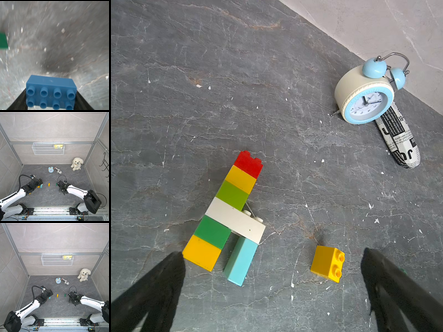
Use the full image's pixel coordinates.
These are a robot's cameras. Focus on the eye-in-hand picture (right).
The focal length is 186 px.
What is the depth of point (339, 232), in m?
0.279
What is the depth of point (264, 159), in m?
0.267
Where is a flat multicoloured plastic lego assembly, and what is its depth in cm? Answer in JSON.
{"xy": [232, 213], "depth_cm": 19.7}
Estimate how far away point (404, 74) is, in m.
0.290
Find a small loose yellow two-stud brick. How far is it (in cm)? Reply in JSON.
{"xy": [326, 263], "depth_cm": 22.3}
